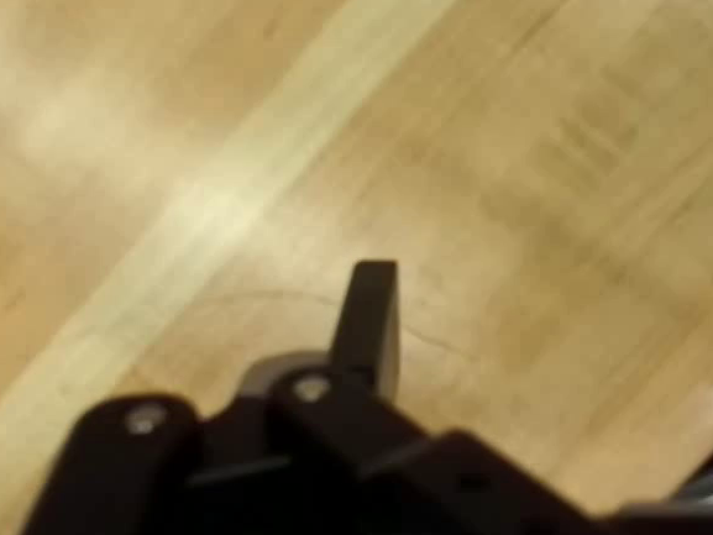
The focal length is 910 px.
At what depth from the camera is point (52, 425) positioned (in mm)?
345

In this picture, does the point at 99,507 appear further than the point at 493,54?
No

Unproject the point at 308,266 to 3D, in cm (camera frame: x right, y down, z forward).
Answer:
(-1.6, -0.1, 32.2)

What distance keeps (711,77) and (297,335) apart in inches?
6.68

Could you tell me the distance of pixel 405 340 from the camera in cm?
32.4

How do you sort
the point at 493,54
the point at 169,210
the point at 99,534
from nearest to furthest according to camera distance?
the point at 99,534 → the point at 493,54 → the point at 169,210

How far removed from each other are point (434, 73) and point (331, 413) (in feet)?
0.69

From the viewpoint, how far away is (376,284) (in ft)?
0.48

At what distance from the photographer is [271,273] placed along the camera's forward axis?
32.4 centimetres

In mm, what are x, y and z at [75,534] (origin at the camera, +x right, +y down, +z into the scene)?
(-26, 25, 94)

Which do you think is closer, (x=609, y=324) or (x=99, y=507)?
(x=99, y=507)

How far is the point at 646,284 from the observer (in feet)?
1.02

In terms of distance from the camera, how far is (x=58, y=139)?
0.32 metres

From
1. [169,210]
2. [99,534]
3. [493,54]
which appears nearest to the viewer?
[99,534]

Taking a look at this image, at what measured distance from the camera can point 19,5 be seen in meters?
0.32

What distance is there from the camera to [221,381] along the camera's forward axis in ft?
1.10

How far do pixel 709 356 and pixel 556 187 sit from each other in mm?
83

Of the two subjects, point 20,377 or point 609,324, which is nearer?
point 609,324

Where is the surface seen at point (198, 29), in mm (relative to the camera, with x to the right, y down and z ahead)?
(-53, -81, 310)

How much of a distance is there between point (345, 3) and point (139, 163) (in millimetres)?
90

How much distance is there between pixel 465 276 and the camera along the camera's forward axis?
317 mm

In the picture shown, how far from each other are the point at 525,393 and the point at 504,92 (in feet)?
0.35

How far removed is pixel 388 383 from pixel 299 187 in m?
0.18
